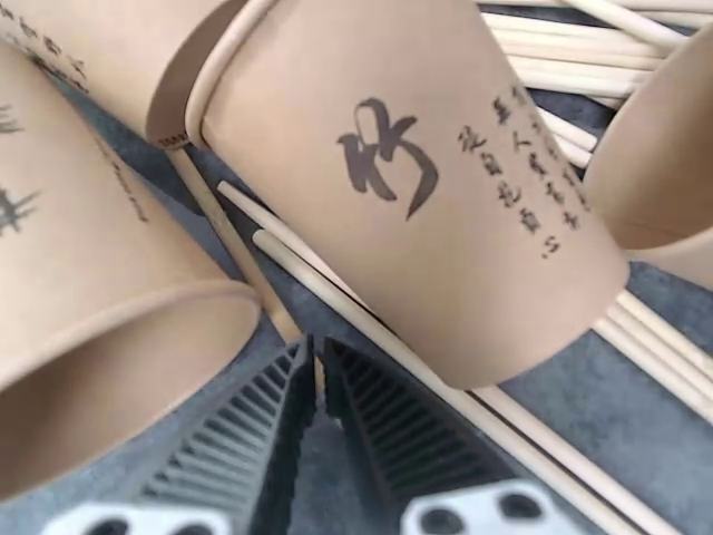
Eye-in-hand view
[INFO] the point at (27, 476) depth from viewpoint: 11.8 cm
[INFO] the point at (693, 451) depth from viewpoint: 14.9 cm
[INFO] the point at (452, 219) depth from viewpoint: 9.0 cm
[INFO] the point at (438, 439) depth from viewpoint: 9.0 cm
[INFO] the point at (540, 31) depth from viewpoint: 15.2 cm
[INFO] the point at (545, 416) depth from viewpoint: 14.4 cm
